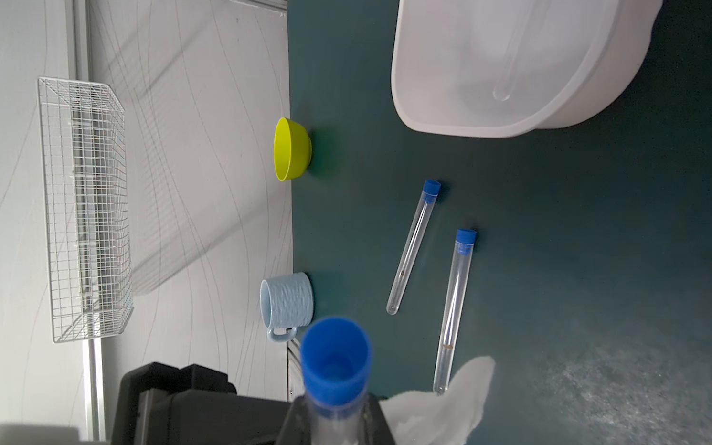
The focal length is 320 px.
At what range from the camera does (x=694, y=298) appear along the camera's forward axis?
17.9 centimetres

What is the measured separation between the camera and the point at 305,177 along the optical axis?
63.6cm

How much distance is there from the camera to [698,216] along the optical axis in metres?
0.18

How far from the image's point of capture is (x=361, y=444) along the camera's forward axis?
7.6 cm

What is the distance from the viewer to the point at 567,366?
0.23 m

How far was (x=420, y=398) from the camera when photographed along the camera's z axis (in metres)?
0.12

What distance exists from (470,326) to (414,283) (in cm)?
7.8

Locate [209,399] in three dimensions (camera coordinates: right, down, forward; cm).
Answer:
(-5.2, 5.8, 10.8)

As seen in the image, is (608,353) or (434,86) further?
(434,86)

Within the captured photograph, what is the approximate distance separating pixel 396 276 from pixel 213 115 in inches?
20.74

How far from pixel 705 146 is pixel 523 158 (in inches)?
3.67

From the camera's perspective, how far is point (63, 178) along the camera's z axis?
52.7 cm

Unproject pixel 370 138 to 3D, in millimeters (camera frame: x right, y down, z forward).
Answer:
(18, -104, 436)

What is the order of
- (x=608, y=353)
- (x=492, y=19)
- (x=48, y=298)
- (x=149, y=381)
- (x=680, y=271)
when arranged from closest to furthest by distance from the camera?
(x=149, y=381), (x=680, y=271), (x=608, y=353), (x=492, y=19), (x=48, y=298)

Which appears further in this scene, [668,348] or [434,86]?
[434,86]

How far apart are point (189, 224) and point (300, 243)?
0.773 feet

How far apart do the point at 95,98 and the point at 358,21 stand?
1.592ft

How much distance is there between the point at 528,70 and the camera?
0.25 metres

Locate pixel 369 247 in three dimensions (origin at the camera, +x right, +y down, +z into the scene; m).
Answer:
(0.017, 0.032, 0.440)

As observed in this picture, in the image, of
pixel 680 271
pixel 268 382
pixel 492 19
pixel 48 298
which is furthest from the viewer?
pixel 268 382

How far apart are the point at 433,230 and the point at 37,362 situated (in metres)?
0.71

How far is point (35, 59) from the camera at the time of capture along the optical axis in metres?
0.52

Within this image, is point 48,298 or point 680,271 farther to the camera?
point 48,298
